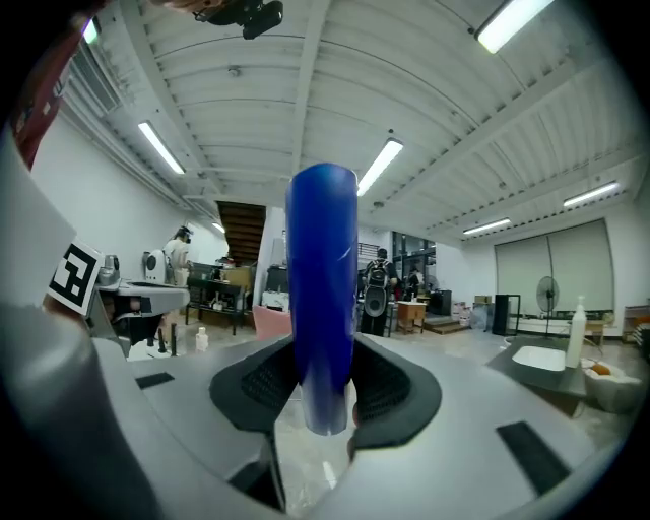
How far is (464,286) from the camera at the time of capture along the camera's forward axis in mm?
3911

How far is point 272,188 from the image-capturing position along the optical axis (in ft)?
9.907

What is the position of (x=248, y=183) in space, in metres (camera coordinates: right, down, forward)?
(-1.668, -1.534, 2.838)

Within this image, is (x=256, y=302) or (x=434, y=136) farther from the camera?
(x=256, y=302)

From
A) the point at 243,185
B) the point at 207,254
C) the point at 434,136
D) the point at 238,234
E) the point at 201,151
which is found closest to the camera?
the point at 434,136

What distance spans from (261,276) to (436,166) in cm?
382.0

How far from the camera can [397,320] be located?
354.7 centimetres

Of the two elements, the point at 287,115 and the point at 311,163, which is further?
the point at 311,163

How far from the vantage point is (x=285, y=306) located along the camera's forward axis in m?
2.503

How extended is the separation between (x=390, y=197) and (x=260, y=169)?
100.12 inches

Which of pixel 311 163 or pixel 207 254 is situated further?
pixel 207 254

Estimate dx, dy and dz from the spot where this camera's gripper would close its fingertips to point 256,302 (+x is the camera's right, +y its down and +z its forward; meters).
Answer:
(-1.519, 0.933, 2.932)

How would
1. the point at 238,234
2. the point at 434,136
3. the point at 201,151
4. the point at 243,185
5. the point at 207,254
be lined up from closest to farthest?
the point at 434,136 < the point at 201,151 < the point at 243,185 < the point at 238,234 < the point at 207,254

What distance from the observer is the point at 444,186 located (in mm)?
2163

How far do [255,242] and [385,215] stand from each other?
376.3 centimetres

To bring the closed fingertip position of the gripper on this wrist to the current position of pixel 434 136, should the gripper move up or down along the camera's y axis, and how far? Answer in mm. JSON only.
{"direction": "up", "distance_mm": 1507}

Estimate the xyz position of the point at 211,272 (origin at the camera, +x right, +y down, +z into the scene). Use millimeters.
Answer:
(-2425, 346, 2754)

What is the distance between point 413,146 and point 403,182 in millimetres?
797

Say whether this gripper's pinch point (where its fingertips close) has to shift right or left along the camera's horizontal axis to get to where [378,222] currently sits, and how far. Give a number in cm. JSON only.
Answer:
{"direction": "right", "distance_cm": 127.3}

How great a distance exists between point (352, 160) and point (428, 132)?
1.106 metres

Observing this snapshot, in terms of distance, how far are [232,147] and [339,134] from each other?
165.0 centimetres

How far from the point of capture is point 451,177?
190.4 centimetres

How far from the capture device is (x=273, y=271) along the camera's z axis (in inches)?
125.96

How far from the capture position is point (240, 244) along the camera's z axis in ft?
14.240

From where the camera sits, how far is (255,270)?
3.251m

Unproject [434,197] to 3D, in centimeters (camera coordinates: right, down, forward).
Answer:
(208.3, -114.9, 254.2)

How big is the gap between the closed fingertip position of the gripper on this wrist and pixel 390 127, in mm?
2157
